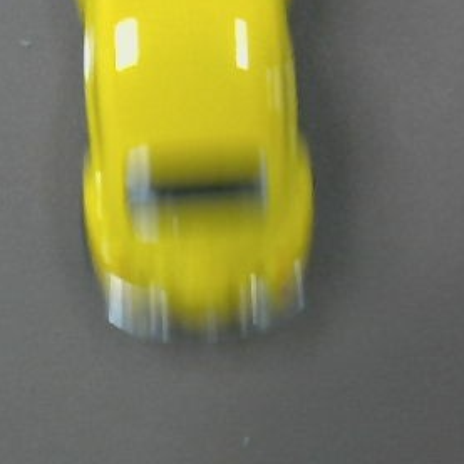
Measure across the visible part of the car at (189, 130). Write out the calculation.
Physical size ≈ 4.2 cm
Opposite edges: (87, 136), (296, 125)
Size in pixels = √((296 − 87)² + (136 − 125)²) = 209 px
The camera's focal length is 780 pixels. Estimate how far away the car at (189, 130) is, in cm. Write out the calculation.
Depth = focal length × physical size / size in pixels = 780 × 4.2 / 209 = 15.7 cm
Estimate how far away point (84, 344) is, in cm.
17.6
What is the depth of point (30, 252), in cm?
18.0
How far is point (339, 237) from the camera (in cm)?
17.7
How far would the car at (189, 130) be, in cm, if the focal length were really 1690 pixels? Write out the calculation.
Depth = focal length × physical size / size in pixels = 1690 × 4.2 / 209 = 34.0 cm
